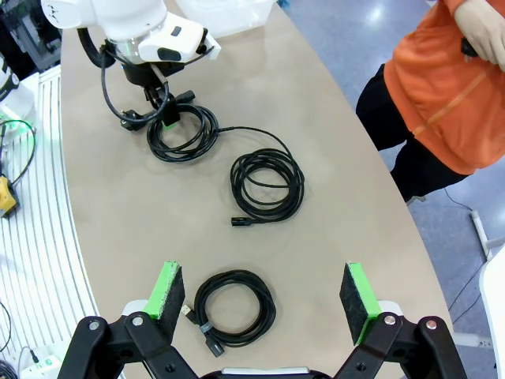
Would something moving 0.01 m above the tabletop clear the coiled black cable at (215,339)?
no
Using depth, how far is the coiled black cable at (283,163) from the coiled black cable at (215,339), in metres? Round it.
0.32
